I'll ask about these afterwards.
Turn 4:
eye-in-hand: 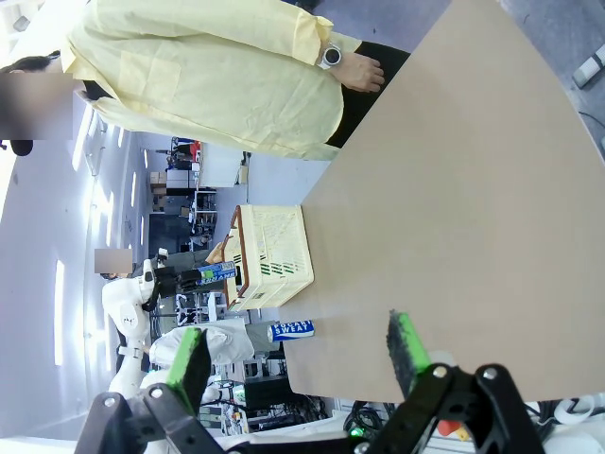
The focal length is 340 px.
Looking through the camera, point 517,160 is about 16.5 inches away.
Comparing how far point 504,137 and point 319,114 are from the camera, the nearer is point 504,137.
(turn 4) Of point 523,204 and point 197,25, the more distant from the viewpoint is point 197,25.
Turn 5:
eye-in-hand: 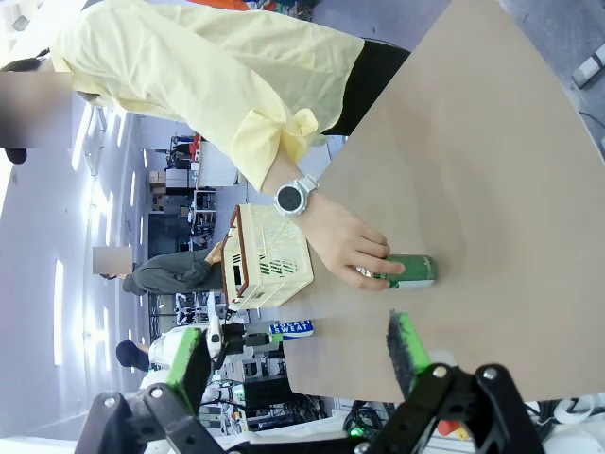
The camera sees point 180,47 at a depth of 18.7 inches.
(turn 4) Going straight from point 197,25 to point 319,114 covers 14.5 inches.
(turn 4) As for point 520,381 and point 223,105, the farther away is point 223,105.
